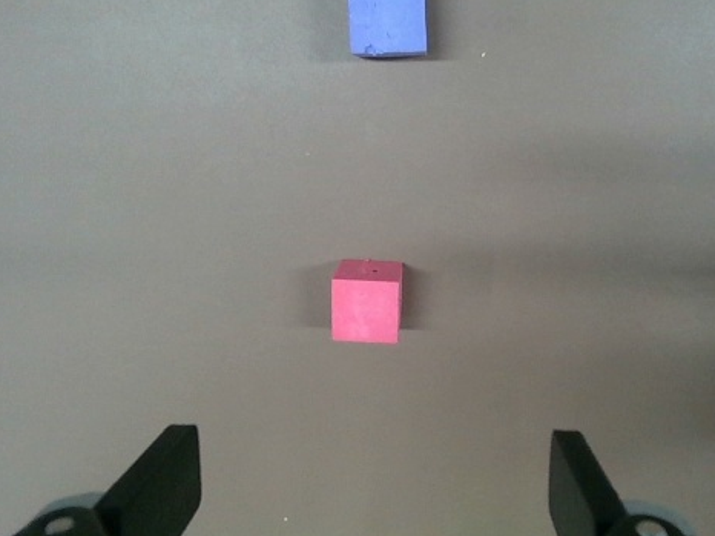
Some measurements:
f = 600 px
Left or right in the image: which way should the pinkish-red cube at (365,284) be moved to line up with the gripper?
right

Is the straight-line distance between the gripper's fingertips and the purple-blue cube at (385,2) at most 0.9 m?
yes

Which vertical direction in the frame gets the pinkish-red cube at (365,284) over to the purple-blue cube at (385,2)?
up

